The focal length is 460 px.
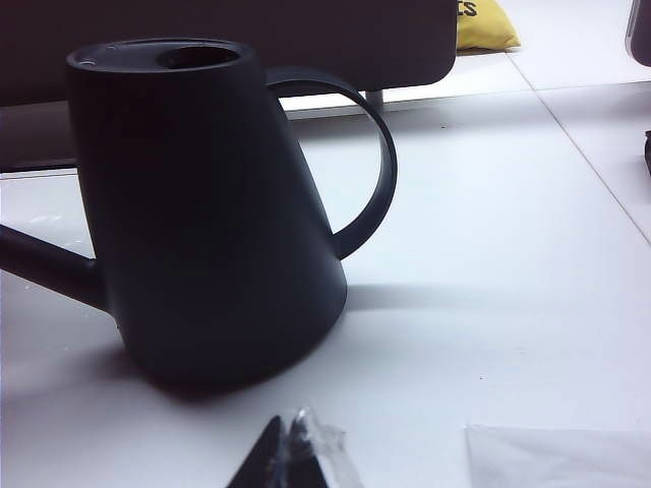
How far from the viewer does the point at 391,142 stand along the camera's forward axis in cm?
26.6

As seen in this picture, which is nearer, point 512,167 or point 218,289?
point 218,289

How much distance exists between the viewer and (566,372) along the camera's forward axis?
250 millimetres

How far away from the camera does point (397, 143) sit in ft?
1.682

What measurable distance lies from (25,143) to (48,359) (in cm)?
46.3

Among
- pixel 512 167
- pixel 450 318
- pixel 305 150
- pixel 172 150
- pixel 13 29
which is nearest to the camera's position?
pixel 172 150

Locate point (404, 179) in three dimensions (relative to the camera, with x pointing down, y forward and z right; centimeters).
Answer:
(-6.1, 44.5, 7.0)

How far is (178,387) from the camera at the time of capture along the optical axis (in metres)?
0.271

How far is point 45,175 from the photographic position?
0.552m

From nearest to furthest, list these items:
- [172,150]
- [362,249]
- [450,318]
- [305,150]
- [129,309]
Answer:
[172,150] < [129,309] < [450,318] < [362,249] < [305,150]

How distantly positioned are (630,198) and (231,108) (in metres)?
0.333

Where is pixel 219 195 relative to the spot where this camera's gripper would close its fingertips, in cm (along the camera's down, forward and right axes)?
(-5.9, 12.1, -4.4)

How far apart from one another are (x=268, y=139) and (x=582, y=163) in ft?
1.103

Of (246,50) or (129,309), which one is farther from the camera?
(129,309)

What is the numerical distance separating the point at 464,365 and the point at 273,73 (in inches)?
7.39

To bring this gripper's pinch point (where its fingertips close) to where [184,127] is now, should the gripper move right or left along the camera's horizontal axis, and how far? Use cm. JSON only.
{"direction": "left", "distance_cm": 5.5}

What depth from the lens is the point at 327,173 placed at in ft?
1.562

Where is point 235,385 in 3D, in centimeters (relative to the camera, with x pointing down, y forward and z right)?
(8.3, 26.8, -5.5)

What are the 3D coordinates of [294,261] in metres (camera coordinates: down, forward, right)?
(0.010, 0.251, -0.020)

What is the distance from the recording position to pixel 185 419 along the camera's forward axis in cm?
25.3

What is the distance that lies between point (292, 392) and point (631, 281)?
8.92 inches

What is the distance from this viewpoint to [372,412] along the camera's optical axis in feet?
0.798

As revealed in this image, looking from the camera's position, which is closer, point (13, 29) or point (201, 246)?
point (201, 246)

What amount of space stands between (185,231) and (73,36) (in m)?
0.509

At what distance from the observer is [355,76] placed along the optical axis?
586 millimetres

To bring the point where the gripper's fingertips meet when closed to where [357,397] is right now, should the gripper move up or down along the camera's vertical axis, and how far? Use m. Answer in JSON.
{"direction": "down", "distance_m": 0.047}

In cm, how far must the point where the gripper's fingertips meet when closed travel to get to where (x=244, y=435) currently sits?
16.2
